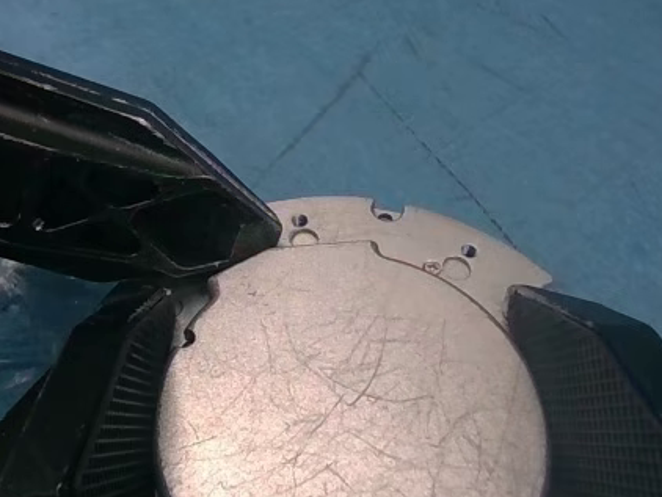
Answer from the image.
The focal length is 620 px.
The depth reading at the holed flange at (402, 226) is 11.5 centimeters.
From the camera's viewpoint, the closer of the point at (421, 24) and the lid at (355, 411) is the lid at (355, 411).
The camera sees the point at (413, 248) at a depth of 11.1 centimeters.
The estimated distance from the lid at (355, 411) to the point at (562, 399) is 2.8 centimeters.
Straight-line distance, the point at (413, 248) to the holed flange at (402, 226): 0.6 centimeters.
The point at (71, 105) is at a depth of 8.8 centimeters.
